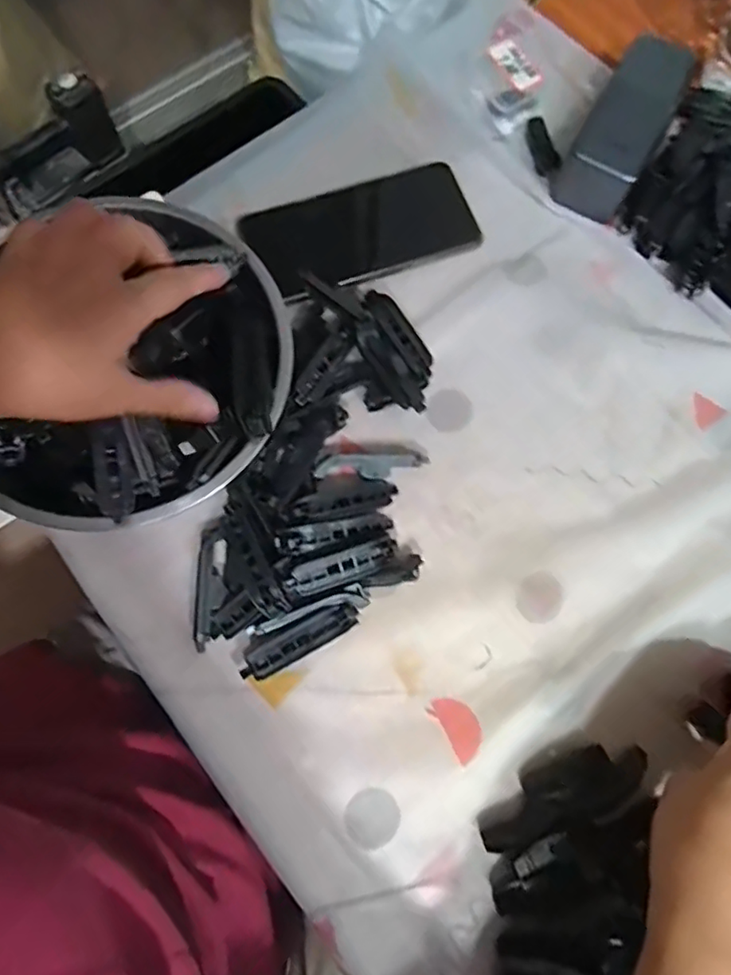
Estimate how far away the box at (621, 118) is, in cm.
43.8
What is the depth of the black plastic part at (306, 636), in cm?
36.2
